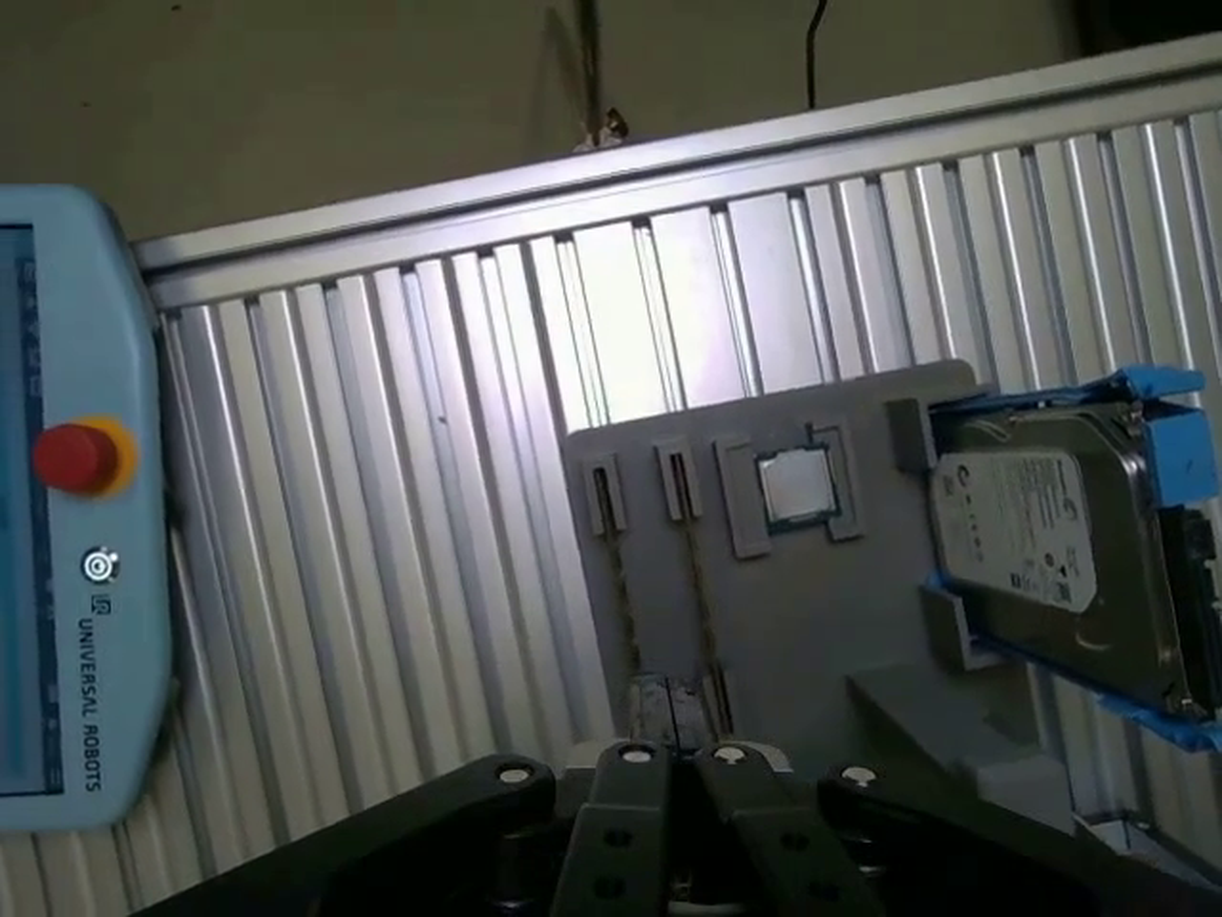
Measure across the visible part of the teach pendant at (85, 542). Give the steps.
Physical span ≈ 29.0 cm
Edge pixels: (85, 193), (85, 828)
Apparent span = 828 − 193 = 635 px
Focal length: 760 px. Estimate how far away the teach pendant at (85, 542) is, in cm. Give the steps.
Distance from the camera = focal length × physical span / apparent span = 760 × 29.0 / 635 = 34.7 cm
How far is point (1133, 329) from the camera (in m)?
0.378
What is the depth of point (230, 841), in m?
0.379
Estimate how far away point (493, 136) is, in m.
1.059
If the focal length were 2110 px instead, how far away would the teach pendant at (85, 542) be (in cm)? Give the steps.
Distance from the camera = focal length × physical span / apparent span = 2110 × 29.0 / 635 = 96.4 cm
